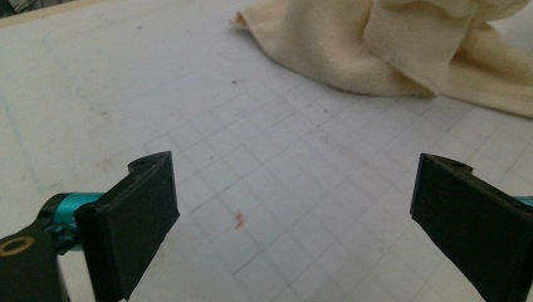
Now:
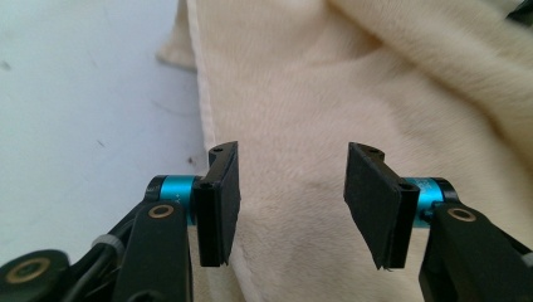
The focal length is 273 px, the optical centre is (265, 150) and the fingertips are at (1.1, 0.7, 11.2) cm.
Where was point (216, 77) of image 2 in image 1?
[269, 42]
